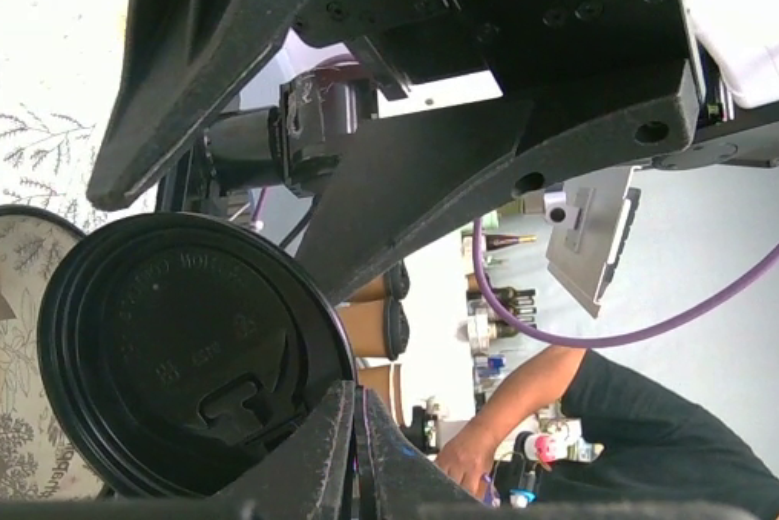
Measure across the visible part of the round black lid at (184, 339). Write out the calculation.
Physical span ≈ 7.8 cm
Endpoints: (68, 435), (285, 256)
Span in the image = sqrt((285 - 68)^2 + (435 - 256)^2) = 281 px
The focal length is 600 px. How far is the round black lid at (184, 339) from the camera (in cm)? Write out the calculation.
Distance = focal length * physical span / span in the image = 600 * 7.8 / 281 = 16.7 cm
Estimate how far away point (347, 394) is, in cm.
13.2
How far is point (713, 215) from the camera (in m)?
2.929
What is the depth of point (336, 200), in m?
0.185
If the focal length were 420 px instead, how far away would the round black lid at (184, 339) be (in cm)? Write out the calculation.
Distance = focal length * physical span / span in the image = 420 * 7.8 / 281 = 11.7 cm
